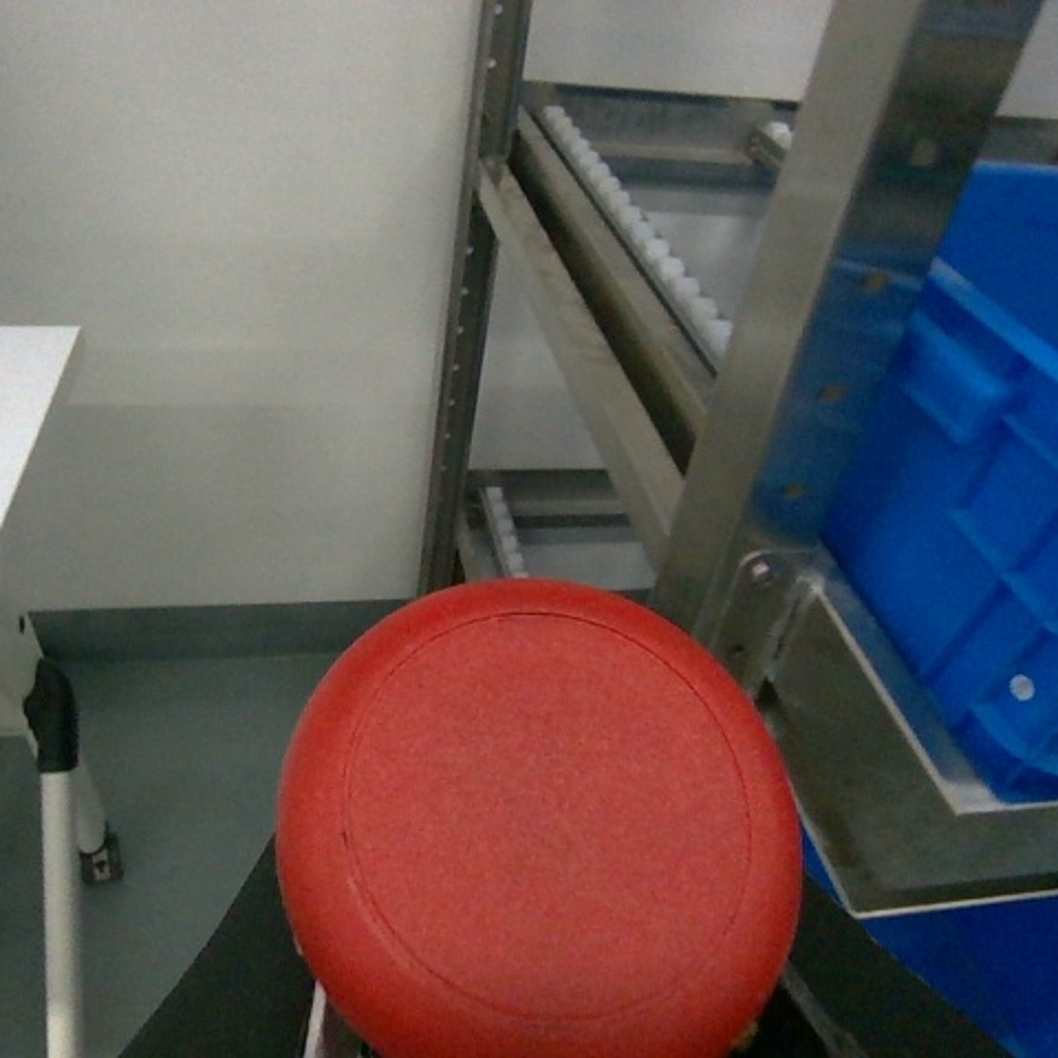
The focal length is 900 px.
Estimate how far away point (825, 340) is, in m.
0.380
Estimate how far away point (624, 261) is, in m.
0.727
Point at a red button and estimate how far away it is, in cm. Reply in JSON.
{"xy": [543, 827], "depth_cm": 6.4}
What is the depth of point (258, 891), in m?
0.068
